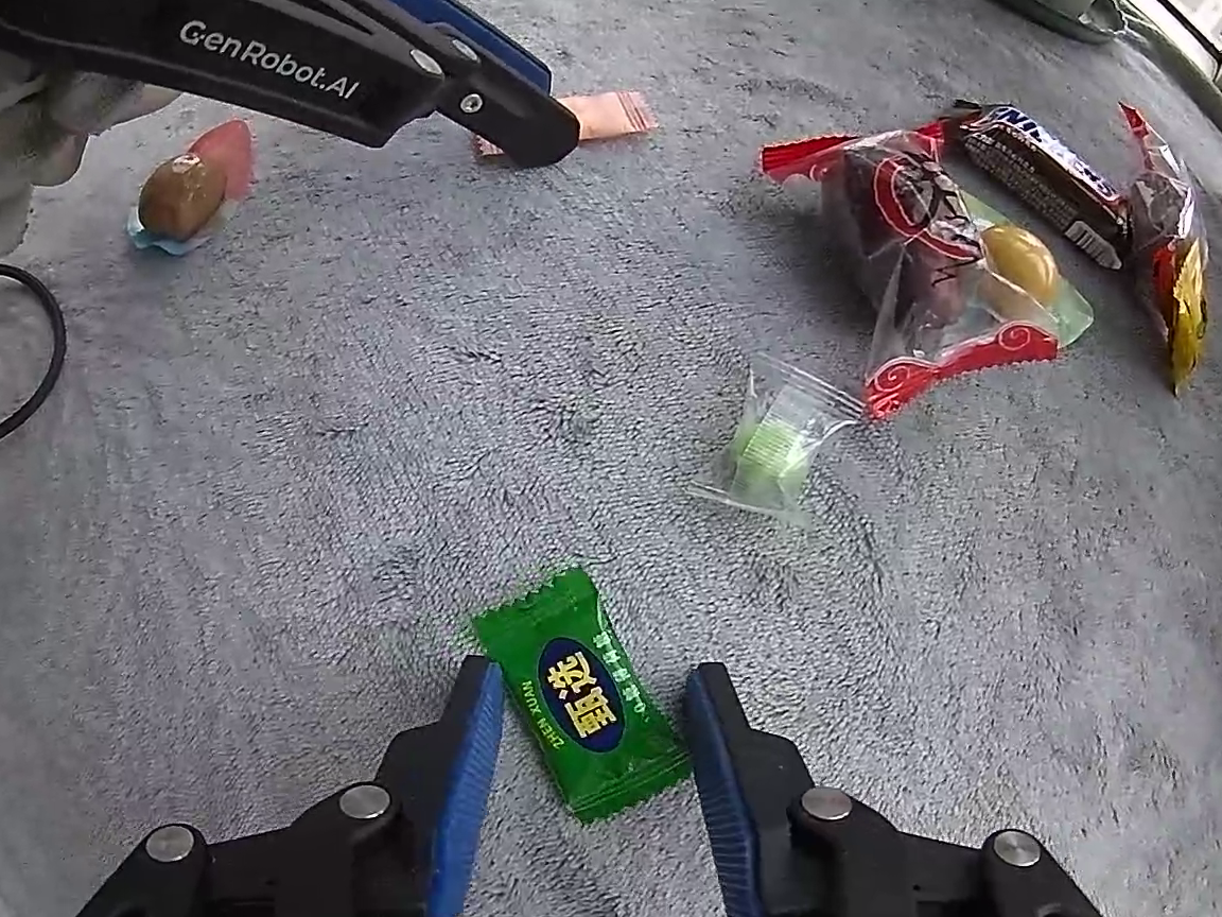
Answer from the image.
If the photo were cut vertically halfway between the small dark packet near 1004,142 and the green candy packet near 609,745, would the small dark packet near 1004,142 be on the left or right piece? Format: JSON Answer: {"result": "right"}
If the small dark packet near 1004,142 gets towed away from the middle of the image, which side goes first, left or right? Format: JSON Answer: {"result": "right"}
